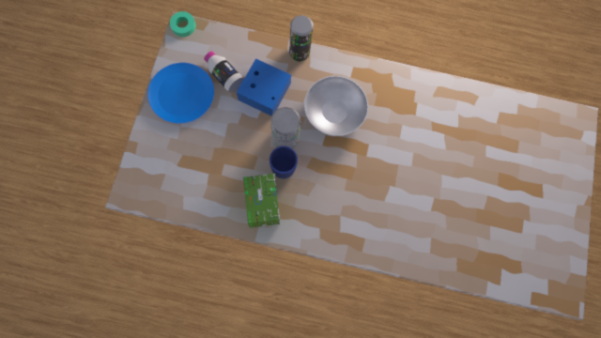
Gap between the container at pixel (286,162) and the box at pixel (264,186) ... 0.7 cm
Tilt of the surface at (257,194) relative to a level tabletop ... 0°
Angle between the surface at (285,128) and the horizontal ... 2°
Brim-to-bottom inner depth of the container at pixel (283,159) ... 6.3 cm
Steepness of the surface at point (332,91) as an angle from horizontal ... 30°
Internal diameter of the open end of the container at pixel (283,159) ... 5.8 cm
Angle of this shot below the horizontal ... 75°
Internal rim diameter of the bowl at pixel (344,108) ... 15.0 cm
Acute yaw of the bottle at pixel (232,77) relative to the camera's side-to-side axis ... 48°
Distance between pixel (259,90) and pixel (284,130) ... 15.7 cm
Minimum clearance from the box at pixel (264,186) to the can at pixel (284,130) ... 7.7 cm
